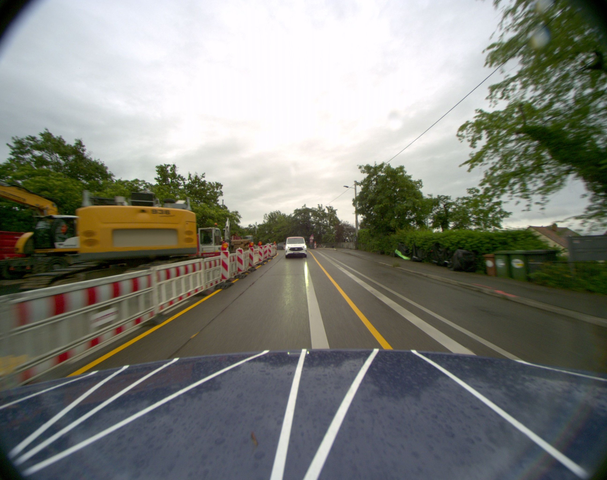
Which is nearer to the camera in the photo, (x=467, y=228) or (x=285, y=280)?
(x=285, y=280)

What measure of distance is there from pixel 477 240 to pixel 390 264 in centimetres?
483

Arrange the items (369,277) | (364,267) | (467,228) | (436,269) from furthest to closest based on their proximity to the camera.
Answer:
(467,228) > (364,267) > (436,269) > (369,277)

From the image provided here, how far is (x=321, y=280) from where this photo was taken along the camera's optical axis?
29.5 feet

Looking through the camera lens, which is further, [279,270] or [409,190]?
[409,190]

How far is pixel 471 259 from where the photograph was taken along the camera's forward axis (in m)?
8.84

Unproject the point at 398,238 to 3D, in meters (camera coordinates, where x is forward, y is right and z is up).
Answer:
(15.43, 6.78, 0.26)

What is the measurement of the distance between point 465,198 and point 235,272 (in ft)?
63.0

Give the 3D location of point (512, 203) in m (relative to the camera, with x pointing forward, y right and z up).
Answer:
(10.41, 10.16, 1.89)

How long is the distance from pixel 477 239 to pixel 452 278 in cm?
210

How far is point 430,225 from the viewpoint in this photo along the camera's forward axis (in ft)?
60.4

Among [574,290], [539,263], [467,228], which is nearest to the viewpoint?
[574,290]

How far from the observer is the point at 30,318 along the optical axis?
239 cm

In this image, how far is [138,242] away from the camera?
20.2 ft

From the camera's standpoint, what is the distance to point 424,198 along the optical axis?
19.7 m

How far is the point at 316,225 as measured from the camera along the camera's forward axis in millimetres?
50131

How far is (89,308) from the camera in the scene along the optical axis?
305 centimetres

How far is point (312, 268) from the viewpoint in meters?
12.9

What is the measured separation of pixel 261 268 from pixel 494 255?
12.2 metres

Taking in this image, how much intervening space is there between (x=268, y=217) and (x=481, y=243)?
6802 cm

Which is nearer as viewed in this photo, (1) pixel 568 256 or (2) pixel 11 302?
(1) pixel 568 256

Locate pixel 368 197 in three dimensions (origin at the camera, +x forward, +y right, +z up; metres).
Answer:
(18.85, 5.65, 3.96)

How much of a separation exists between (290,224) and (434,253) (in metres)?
49.9
